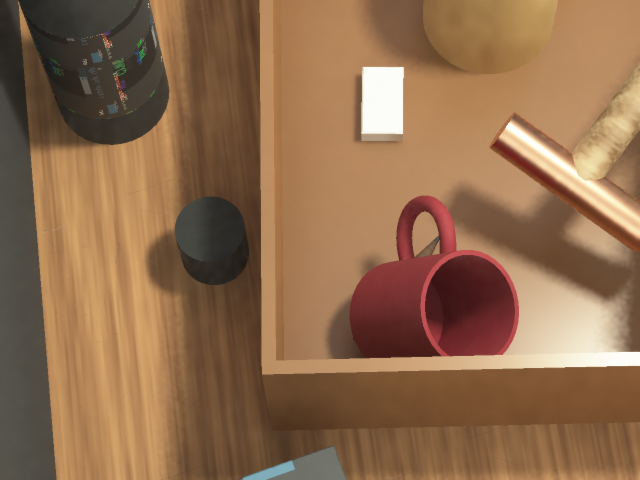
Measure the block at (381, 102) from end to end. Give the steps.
True span ≈ 5.1 cm
Edge pixels: (381, 67), (381, 140)
Apparent span = 140 − 67 = 73 px
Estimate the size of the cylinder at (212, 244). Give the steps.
True span ≈ 5.9 cm
Edge pixels: (204, 197), (219, 284)
Apparent span = √((219 − 204)² + (284 − 197)²) = 88 px
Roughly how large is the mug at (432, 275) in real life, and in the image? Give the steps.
True span ≈ 9.9 cm
Edge pixels: (431, 196), (435, 356)
Apparent span = √((435 − 431)² + (356 − 196)²) = 160 px
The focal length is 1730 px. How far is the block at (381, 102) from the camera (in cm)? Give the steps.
Distance = focal length × true span ÷ apparent span = 1730 × 5.1 ÷ 73 = 120.9 cm
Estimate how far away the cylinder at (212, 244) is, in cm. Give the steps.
Distance = focal length × true span ÷ apparent span = 1730 × 5.9 ÷ 88 = 116.0 cm
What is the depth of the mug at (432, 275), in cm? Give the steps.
Distance = focal length × true span ÷ apparent span = 1730 × 9.9 ÷ 160 = 107.0 cm
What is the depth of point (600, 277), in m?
1.113
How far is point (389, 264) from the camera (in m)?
1.067
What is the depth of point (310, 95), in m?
1.166
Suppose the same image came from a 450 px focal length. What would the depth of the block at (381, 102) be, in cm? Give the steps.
Distance = focal length × true span ÷ apparent span = 450 × 5.1 ÷ 73 = 31.4 cm
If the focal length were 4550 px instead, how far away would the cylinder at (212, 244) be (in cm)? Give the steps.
Distance = focal length × true span ÷ apparent span = 4550 × 5.9 ÷ 88 = 305.1 cm
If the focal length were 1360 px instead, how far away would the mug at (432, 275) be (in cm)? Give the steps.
Distance = focal length × true span ÷ apparent span = 1360 × 9.9 ÷ 160 = 84.2 cm
